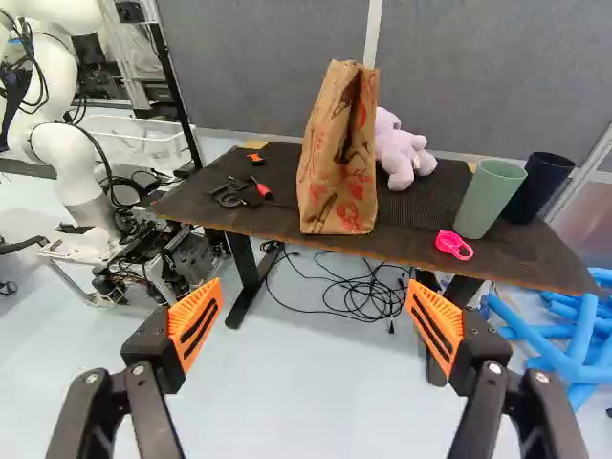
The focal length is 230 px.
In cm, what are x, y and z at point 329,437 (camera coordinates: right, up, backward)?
(4.8, -66.4, -75.3)

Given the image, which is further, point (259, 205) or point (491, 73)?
point (491, 73)

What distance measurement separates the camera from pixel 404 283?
1.224 metres

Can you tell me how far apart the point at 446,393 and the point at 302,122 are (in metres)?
1.234

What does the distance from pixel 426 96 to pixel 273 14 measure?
62.7 centimetres

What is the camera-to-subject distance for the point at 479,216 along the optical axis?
50.6 cm

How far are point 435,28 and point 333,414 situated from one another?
52.86 inches

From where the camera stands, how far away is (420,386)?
0.863 metres

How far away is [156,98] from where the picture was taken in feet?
11.319

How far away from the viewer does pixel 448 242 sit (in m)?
0.515

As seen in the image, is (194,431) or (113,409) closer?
(113,409)

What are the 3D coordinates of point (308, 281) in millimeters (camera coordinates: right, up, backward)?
(-36, -235, -1248)

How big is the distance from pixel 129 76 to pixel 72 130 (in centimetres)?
384.1

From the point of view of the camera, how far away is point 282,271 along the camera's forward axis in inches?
51.52

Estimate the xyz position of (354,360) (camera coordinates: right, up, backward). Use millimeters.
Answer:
(162, -501, -938)

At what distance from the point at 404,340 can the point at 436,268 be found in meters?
0.649

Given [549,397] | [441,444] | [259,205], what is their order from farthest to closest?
[441,444] > [259,205] > [549,397]

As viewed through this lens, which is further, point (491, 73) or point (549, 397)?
point (491, 73)

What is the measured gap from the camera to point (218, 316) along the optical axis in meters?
1.088

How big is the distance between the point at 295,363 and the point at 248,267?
459mm

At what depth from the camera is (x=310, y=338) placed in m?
1.011

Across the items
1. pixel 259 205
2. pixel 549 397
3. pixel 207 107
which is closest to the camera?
pixel 549 397

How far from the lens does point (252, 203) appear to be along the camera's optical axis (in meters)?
0.645
